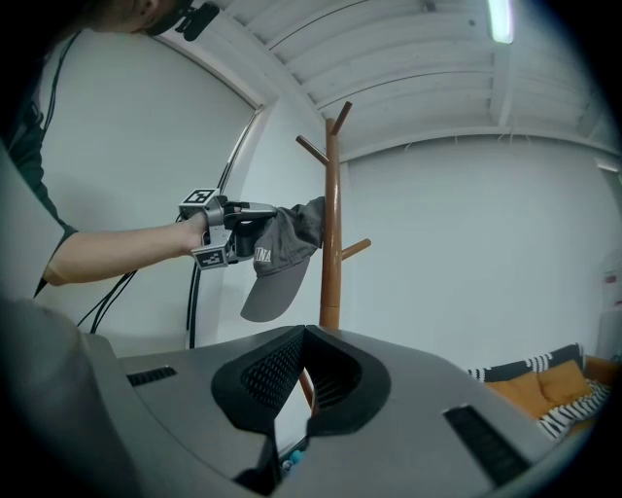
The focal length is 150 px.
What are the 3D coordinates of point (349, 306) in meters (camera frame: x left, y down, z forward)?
(-0.311, 0.475, 1.148)

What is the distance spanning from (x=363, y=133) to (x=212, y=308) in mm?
1834

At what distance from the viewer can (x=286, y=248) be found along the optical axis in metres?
0.263

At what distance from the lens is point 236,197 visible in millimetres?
524

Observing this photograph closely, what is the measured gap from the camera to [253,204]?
0.907ft

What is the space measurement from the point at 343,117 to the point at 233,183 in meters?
0.538

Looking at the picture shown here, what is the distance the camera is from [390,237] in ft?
3.668

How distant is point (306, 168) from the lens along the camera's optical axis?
975mm

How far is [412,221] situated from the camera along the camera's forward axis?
1.039 metres

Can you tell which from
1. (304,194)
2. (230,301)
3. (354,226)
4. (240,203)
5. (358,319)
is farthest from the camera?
(354,226)

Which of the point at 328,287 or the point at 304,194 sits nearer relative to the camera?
the point at 328,287

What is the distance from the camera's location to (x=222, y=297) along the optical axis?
41.8 cm

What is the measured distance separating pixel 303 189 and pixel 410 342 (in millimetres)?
1324

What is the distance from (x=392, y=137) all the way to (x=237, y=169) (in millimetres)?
1392

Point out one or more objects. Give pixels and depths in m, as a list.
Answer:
- cap [283, 253]: 0.258 m

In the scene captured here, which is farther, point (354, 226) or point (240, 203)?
point (354, 226)

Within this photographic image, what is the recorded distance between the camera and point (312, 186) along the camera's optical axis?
1.022 metres

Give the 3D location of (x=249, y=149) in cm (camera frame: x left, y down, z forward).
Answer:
(32.0, -51.3, 63.3)
